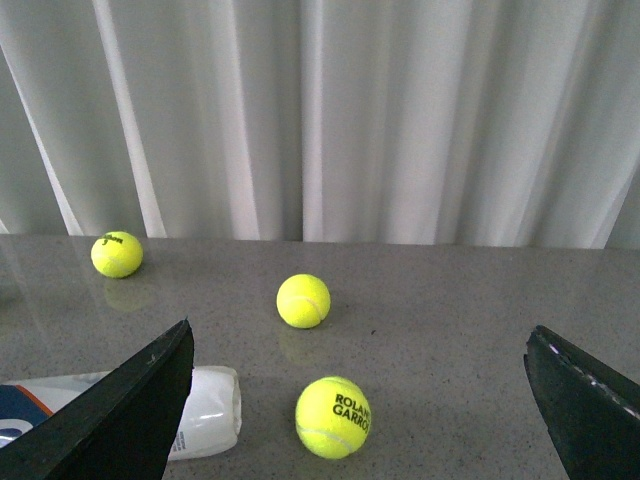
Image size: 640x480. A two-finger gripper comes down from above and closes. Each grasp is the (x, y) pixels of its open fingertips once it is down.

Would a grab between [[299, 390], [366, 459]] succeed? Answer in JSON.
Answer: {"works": true}

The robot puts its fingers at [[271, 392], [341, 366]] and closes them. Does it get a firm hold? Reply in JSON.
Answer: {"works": false, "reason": "misses"}

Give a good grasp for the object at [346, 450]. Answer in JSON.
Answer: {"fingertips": [[283, 417], [382, 424]]}

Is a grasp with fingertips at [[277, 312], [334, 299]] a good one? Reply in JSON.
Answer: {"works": true}

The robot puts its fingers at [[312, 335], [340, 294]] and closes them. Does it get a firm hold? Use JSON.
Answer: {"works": false, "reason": "slips"}

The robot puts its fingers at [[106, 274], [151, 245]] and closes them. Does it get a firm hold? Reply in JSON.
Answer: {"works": false, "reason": "slips"}

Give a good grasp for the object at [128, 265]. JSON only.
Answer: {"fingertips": [[87, 263], [147, 248]]}

